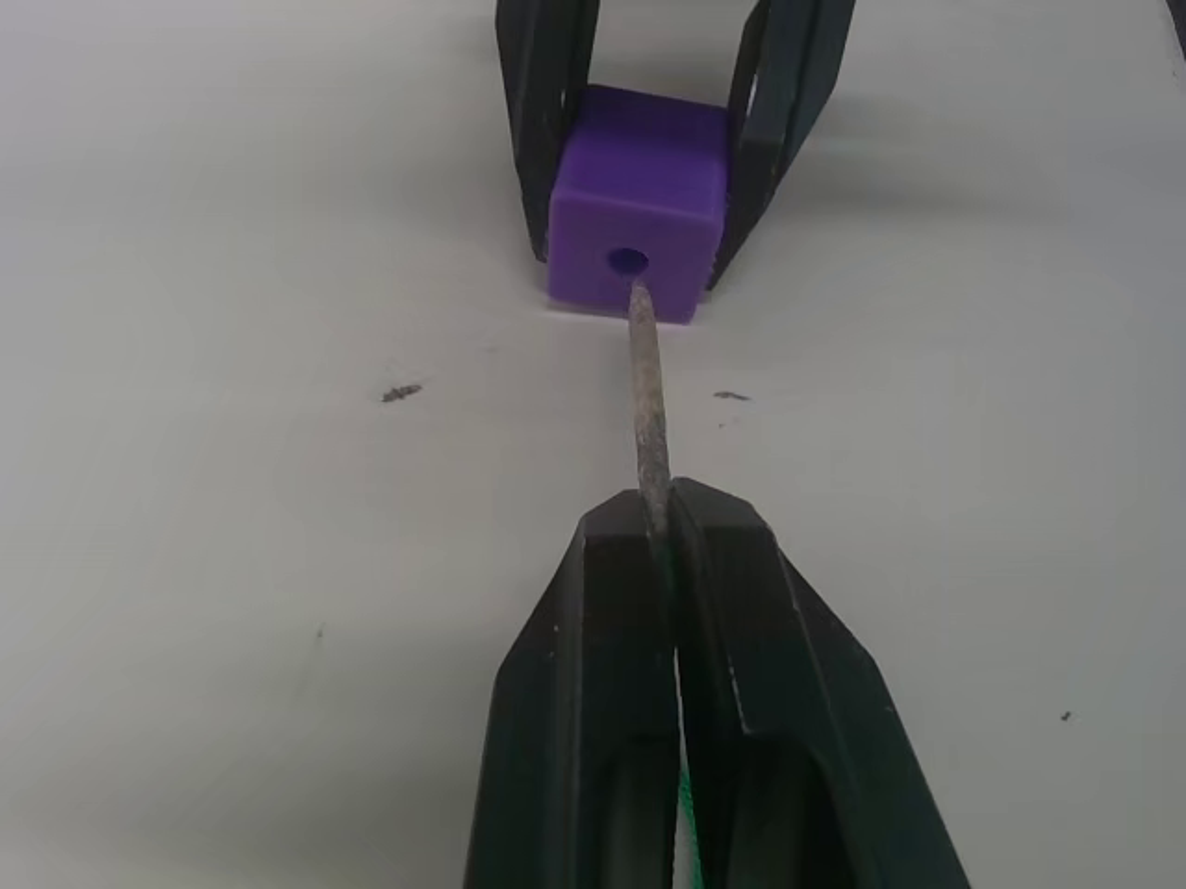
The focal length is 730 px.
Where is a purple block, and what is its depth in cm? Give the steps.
Location: (643, 171)
Opposite edges: (554, 190), (724, 220)
Apparent span = √((724 - 554)² + (220 - 190)²) = 173 px
Real span ≈ 2.9 cm
Depth = focal length × real span / apparent span = 730 × 2.9 / 173 = 12.2 cm
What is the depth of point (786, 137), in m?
0.127
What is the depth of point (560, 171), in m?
0.126
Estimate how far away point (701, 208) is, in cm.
12.4
